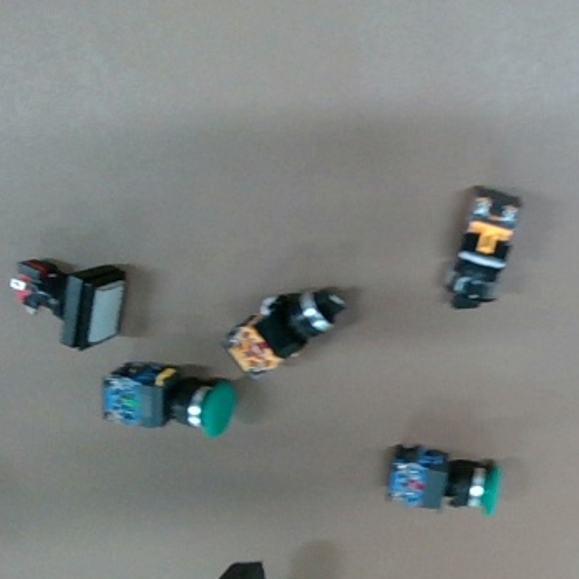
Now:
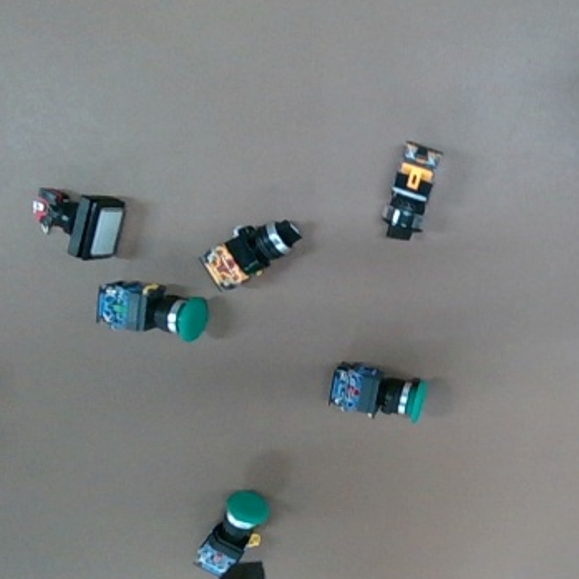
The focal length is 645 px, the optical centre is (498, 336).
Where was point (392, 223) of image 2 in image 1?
[458, 291]
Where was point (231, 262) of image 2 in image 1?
[261, 346]
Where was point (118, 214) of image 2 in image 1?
[118, 290]
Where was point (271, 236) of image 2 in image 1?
[307, 311]
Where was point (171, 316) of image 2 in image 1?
[193, 408]
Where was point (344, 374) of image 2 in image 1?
[404, 466]
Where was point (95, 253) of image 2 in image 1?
[94, 339]
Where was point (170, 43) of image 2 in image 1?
[165, 72]
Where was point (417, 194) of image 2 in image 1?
[491, 260]
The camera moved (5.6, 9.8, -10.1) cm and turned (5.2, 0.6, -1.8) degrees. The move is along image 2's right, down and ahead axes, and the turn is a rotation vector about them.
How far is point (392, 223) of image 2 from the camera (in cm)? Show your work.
Same point in image 1: (458, 291)
Lens distortion: small
With the camera's turn undone = (458, 291) rotated by (-5.2, -0.6, 1.8) degrees = (452, 348)
Shift in y = 348 - 223 = 125 px
Pixels from centre = 348 - 336 = 12 px
Depth = (focal length * move down - pixels from centre * move ahead) / shift = (645 * 9.8 - 12 * (-10.1)) / 125 = (6321 - (-121.2)) / 125 = 6442.2 / 125 = 51.5 cm
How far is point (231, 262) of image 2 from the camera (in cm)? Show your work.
Same point in image 1: (261, 346)
Lens distortion: small
With the camera's turn undone = (261, 346) rotated by (-5.2, -0.6, 1.8) degrees = (251, 397)
Shift in y = 397 - 262 = 135 px
Pixels from centre = 397 - 336 = 61 px
Depth = (focal length * move down - pixels from centre * move ahead) / shift = (645 * 9.8 - 61 * (-10.1)) / 135 = (6321 - (-616.1)) / 135 = 6937.1 / 135 = 51.4 cm
